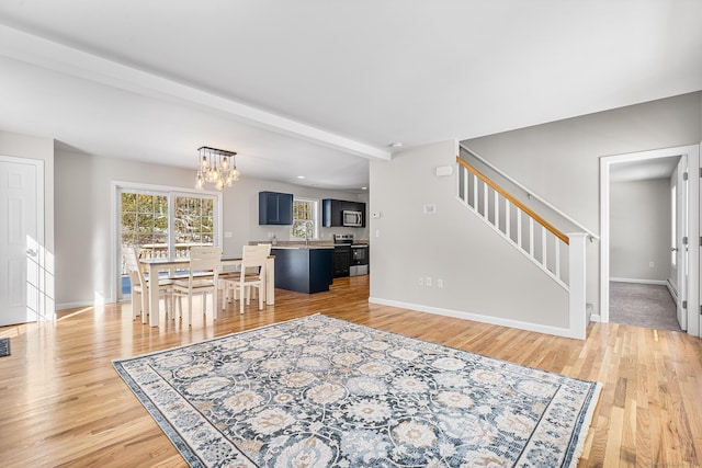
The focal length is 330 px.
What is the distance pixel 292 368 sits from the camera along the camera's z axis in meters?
2.63

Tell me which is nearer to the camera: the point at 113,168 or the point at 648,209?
the point at 113,168

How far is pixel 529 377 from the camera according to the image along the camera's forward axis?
2.47m

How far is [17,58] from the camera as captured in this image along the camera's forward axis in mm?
2162

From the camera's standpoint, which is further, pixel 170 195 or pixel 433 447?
pixel 170 195

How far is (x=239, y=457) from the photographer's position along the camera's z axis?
1581 millimetres

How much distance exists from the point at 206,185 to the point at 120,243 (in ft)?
5.93

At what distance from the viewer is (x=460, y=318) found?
4.36 metres

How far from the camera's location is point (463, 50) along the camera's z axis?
7.64 feet

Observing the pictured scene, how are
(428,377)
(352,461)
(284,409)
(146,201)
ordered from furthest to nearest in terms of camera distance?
1. (146,201)
2. (428,377)
3. (284,409)
4. (352,461)

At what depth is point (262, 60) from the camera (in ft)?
8.10

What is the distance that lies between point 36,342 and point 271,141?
3418 millimetres

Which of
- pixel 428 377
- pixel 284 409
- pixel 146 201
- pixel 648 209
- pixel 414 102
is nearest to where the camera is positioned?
pixel 284 409

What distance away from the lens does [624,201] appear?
766cm

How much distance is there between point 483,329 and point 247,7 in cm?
378

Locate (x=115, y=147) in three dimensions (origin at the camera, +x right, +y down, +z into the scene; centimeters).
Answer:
(-344, -127, 478)

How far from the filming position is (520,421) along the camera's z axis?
1.90 m

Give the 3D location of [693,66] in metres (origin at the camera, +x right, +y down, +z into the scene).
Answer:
(2.67, -1.31, 2.54)

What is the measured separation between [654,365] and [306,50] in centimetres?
375

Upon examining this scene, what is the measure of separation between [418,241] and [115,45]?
395 centimetres

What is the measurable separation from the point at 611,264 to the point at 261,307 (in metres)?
8.24

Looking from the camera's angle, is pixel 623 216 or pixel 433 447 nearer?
pixel 433 447

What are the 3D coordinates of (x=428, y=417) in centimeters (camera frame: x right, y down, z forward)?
(46, 108, 193)
